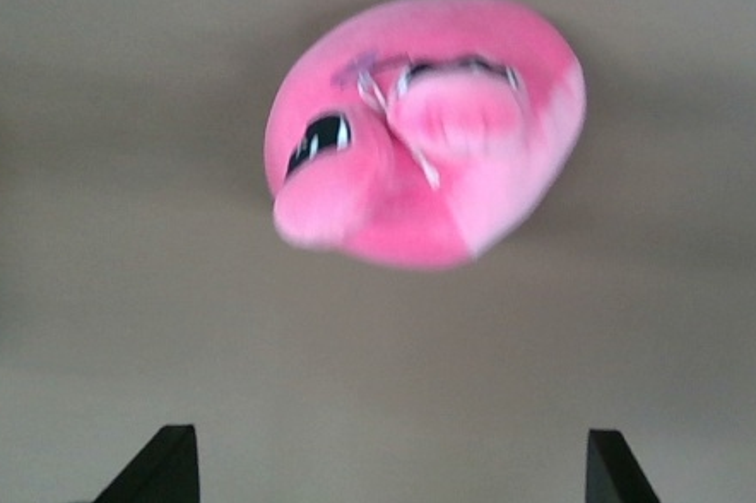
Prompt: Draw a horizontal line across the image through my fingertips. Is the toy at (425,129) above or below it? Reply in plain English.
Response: The toy at (425,129) appears above the fingertips in the image.

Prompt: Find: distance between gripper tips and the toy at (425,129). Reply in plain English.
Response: Distance from the claw tips to the toy at (425,129) is estimated at 12.6 cm.

